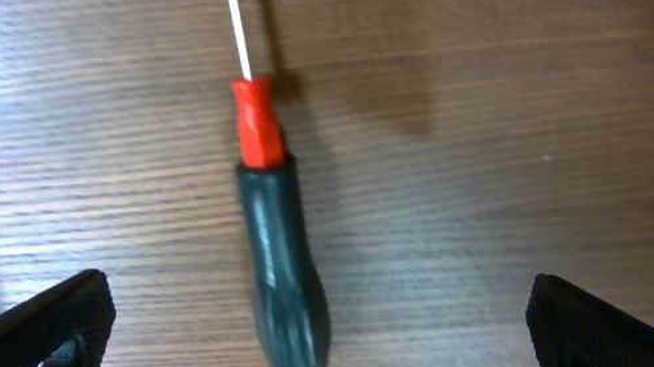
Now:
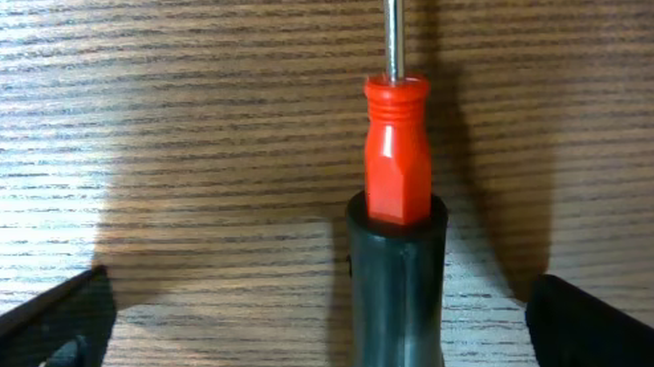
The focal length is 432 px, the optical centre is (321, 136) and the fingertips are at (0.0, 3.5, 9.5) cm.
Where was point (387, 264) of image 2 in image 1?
[260, 194]
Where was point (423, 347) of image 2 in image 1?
[296, 252]
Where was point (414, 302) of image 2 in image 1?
[281, 219]
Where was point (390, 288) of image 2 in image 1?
[265, 211]
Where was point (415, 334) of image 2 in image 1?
[287, 242]
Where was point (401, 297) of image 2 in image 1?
[271, 215]
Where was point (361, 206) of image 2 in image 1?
[241, 160]
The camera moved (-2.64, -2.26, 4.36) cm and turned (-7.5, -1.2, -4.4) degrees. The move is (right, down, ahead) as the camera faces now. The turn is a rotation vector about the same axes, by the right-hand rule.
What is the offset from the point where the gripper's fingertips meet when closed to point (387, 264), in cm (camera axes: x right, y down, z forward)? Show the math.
Match in image 1: (260, 194)
Lens distortion: small
Without the rotation = (260, 194) rotated by (7.5, 1.2, 4.4) degrees = (268, 133)
Parallax in y = 133 − 264 = -131 px
Pixels from centre = 133 − 136 = -3 px
Depth = (focal length × move down − pixels from centre × move ahead) ÷ parallax = (432 × (-2.26) − (-3) × 4.36) ÷ (-131) = (-976.32 − (-13.08)) ÷ (-131) = -963.24 ÷ (-131) = 7.4 cm
Right of the camera = (x − centre x) × depth ÷ focal length = (387 − 321) × 7.4 ÷ 432 = 1.1 cm
Down from the camera = (y − centre y) × depth ÷ focal length = (264 − 136) × 7.4 ÷ 432 = 2.2 cm
Offset = (right, down, depth) − fingertips = (1.1, 2.2, 7.4) − (0.0, 3.5, 9.5) = (1.1, -1.3, -2.1) cm
Between the fingers? no
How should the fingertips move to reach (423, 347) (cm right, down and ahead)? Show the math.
Match in image 1: (296, 252)
Lens distortion: small
Without the rotation = (296, 252) rotated by (7.5, 1.2, 4.4) degrees = (299, 191)
Parallax in y = 191 − 347 = -156 px
Pixels from centre = 191 − 136 = 55 px
Depth = (focal length × move down − pixels from centre × move ahead) ÷ parallax = (432 × (-2.26) − 55 × 4.36) ÷ (-156) = (-976.32 − 239.8) ÷ (-156) = -1216.12 ÷ (-156) = 7.8 cm
Right of the camera = (x − centre x) × depth ÷ focal length = (423 − 321) × 7.8 ÷ 432 = 1.8 cm
Down from the camera = (y − centre y) × depth ÷ focal length = (347 − 136) × 7.8 ÷ 432 = 3.8 cm
Offset = (right, down, depth) − fingertips = (1.8, 3.8, 7.8) − (0.0, 3.5, 9.5) = (1.8, 0.3, -1.7) cm
Between the fingers? yes
